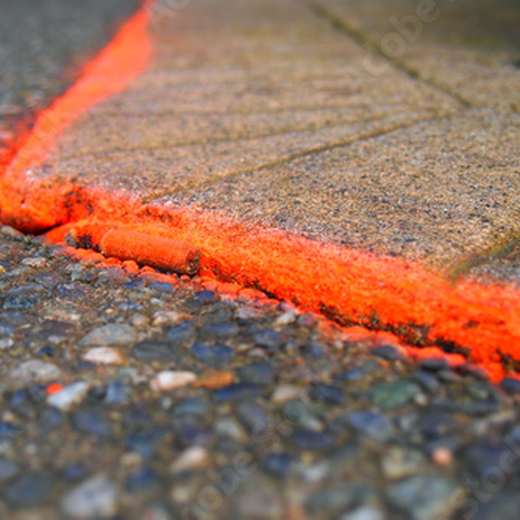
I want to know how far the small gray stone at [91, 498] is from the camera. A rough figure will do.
about 0.17 m
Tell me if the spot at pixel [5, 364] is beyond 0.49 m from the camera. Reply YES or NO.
NO
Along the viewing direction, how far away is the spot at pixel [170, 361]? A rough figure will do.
about 0.20 m
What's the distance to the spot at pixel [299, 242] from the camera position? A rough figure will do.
about 0.23 m
